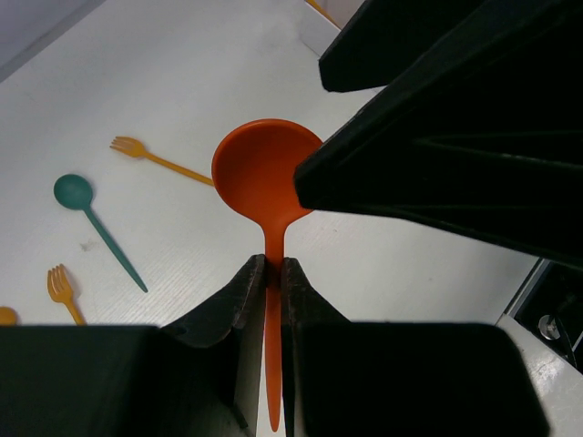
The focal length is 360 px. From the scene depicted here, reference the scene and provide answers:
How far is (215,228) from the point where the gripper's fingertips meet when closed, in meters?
0.302

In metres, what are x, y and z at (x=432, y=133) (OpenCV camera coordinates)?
(0.028, -0.018, 0.070)

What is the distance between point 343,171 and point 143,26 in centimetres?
54.9

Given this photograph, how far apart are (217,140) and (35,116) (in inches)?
9.59

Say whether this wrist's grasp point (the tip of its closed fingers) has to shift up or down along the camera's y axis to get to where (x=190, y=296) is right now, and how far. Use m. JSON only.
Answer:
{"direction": "down", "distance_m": 0.068}

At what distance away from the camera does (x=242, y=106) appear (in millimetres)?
481

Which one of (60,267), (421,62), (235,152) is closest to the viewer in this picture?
(421,62)

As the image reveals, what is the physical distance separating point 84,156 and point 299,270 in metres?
0.436

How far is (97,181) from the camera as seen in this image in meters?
0.447

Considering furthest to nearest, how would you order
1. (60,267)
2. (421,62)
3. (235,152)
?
(60,267)
(235,152)
(421,62)

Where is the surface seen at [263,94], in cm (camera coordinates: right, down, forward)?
(-3.2, -17.9, 48.7)

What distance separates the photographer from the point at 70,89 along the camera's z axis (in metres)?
0.476

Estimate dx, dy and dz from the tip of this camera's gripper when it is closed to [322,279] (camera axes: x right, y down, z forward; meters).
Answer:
(0.048, 0.050, 0.281)

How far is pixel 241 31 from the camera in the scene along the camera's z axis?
0.510 m

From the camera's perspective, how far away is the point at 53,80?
478 millimetres

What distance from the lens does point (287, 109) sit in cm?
48.3

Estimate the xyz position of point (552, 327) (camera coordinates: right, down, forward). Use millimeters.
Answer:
(316, 122, 419)

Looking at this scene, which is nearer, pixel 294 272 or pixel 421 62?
pixel 421 62

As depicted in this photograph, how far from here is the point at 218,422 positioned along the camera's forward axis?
67mm

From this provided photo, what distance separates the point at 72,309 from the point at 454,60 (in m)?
0.456

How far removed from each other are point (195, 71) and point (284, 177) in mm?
437

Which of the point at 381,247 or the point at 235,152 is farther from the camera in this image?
the point at 381,247

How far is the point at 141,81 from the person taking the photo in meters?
0.484

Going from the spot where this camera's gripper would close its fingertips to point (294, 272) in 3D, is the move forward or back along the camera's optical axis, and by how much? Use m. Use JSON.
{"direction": "back", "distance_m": 0.027}

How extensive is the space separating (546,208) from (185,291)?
39.4 cm

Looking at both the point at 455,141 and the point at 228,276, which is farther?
the point at 228,276

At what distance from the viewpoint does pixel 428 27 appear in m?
0.115
